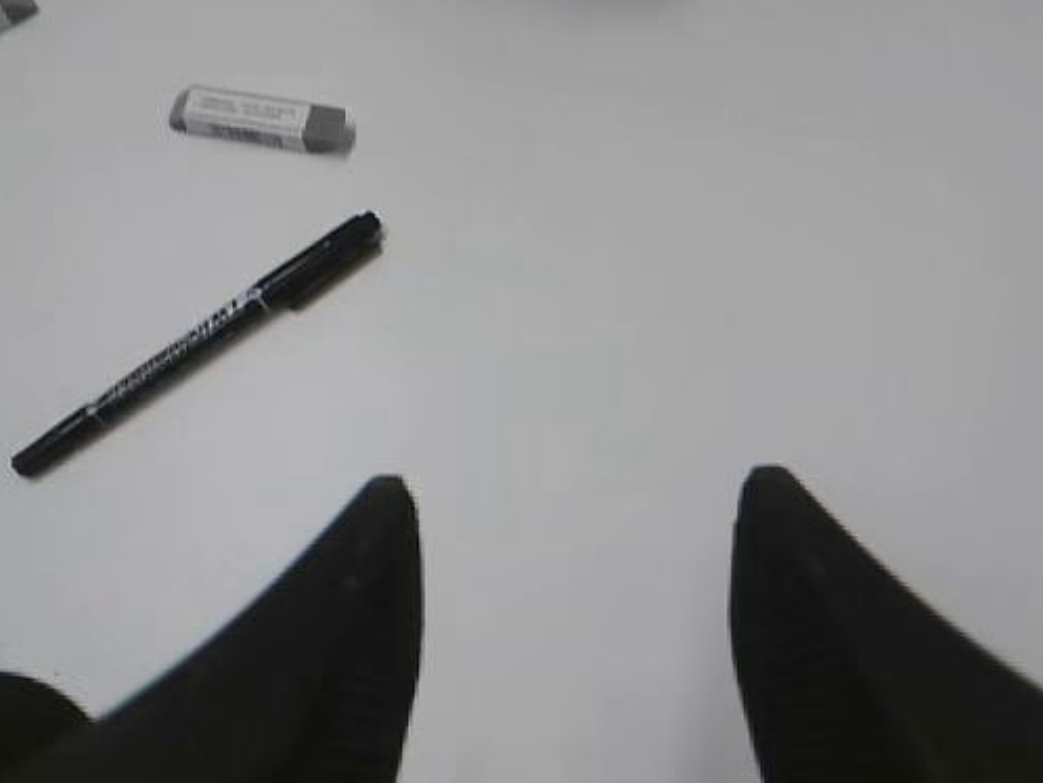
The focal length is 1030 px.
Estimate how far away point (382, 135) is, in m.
0.386
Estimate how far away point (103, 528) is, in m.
0.322
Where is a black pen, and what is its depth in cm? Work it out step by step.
Pixel: (285, 289)
Endpoints: (18, 470), (380, 225)
Apparent span = √((380 − 18)² + (470 − 225)²) = 437 px
True span ≈ 13.7 cm
Distance = focal length × true span / apparent span = 1030 × 13.7 / 437 = 32.3 cm
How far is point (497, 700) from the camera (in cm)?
30.7
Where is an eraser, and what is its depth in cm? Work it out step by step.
Pixel: (271, 122)
Endpoints: (174, 106), (345, 132)
Apparent span = √((345 − 174)² + (132 − 106)²) = 173 px
True span ≈ 6.3 cm
Distance = focal length × true span / apparent span = 1030 × 6.3 / 173 = 37.5 cm
